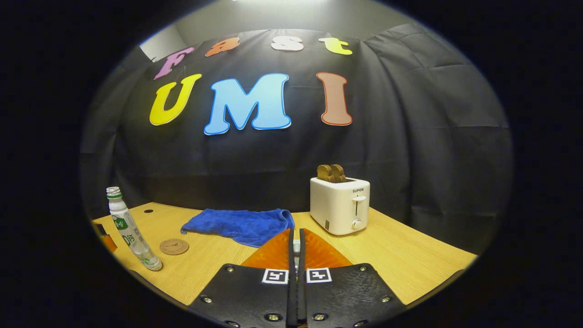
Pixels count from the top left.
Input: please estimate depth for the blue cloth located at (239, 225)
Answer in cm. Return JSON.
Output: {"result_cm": 37.8}
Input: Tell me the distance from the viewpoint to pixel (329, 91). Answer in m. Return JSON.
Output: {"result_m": 0.577}
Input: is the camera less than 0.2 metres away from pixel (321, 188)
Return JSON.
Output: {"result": false}
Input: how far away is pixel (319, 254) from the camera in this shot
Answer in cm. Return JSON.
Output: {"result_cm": 8.7}
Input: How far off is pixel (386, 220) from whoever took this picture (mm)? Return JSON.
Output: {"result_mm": 364}
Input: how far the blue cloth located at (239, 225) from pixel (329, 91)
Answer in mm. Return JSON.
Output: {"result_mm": 708}
